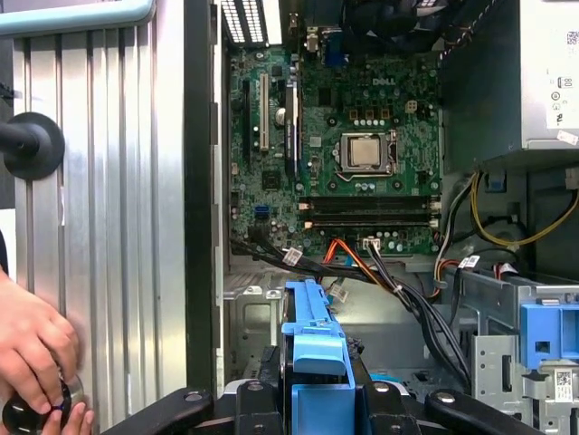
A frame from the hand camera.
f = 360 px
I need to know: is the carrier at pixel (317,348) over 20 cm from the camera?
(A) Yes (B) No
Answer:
(B) No
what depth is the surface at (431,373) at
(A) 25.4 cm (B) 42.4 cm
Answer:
(B) 42.4 cm
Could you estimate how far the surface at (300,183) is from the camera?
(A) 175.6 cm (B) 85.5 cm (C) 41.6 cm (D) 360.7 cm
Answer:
(C) 41.6 cm
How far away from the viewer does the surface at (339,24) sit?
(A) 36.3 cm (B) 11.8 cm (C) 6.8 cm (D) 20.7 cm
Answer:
(A) 36.3 cm
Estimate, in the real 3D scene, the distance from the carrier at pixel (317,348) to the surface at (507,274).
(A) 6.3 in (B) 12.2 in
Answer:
(B) 12.2 in
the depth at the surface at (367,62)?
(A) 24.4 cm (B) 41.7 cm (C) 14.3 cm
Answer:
(B) 41.7 cm
